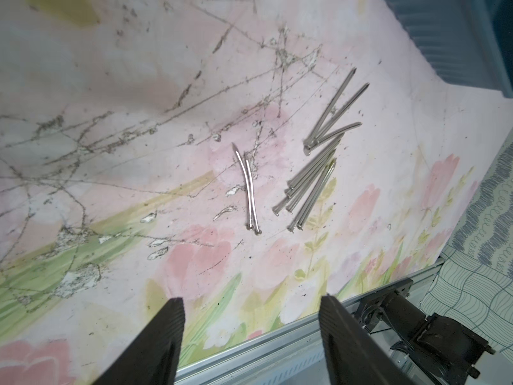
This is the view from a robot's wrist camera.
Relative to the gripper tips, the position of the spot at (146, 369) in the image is lower.
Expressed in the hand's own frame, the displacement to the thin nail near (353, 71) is 8.8 cm to the right, 8.8 cm up and 14.7 cm forward.
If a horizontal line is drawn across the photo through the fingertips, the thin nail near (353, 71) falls above it.
